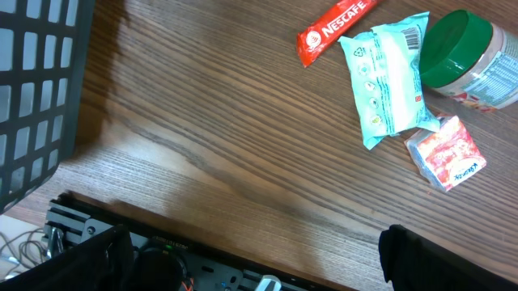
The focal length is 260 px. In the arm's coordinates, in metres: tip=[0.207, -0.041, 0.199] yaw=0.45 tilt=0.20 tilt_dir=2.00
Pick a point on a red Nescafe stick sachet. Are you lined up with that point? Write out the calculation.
Red Nescafe stick sachet: at (324, 31)
Spot straight below the gripper: (258, 128)
Error right in the picture: about 0.066 m
Error up in the picture: about 0.102 m
Picture right, in the arm's axes = (cos(yaw), sin(yaw)) = (cos(0.45), sin(0.45)) = (0.900, 0.435)
Picture up, in the arm's axes = (-sin(yaw), cos(yaw)) = (-0.435, 0.900)
Move = error right * picture right + error up * picture up = 0.066 * (0.900, 0.435) + 0.102 * (-0.435, 0.900) = (0.015, 0.121) m
Target = tip + move = (0.207, -0.041) + (0.015, 0.121) = (0.222, 0.080) m
Distance to move = sqrt(0.015^2 + 0.121^2) = 0.122 m
Lined up (within 0.02 m)? 0.122 >= 0.02, so no
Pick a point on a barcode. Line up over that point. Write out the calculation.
Barcode: at (410, 32)
Spot straight below the gripper: (258, 128)
Error right in the picture: about 0.141 m
Error up in the picture: about 0.099 m
Picture right, in the arm's axes = (cos(yaw), sin(yaw)) = (cos(0.45), sin(0.45)) = (0.900, 0.435)
Picture up, in the arm's axes = (-sin(yaw), cos(yaw)) = (-0.435, 0.900)
Move = error right * picture right + error up * picture up = 0.141 * (0.900, 0.435) + 0.099 * (-0.435, 0.900) = (0.084, 0.150) m
Target = tip + move = (0.207, -0.041) + (0.084, 0.150) = (0.291, 0.109) m
Distance to move = sqrt(0.084^2 + 0.150^2) = 0.172 m
Lined up before moving (within 0.02 m)? 0.172 >= 0.02, so no
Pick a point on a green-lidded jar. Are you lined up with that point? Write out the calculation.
Green-lidded jar: at (468, 65)
Spot straight below the gripper: (258, 128)
Error right in the picture: about 0.178 m
Error up in the picture: about 0.070 m
Picture right, in the arm's axes = (cos(yaw), sin(yaw)) = (cos(0.45), sin(0.45)) = (0.900, 0.435)
Picture up, in the arm's axes = (-sin(yaw), cos(yaw)) = (-0.435, 0.900)
Move = error right * picture right + error up * picture up = 0.178 * (0.900, 0.435) + 0.070 * (-0.435, 0.900) = (0.130, 0.140) m
Target = tip + move = (0.207, -0.041) + (0.130, 0.140) = (0.337, 0.099) m
Distance to move = sqrt(0.130^2 + 0.140^2) = 0.191 m
Lined up (within 0.02 m)? 0.191 >= 0.02, so no
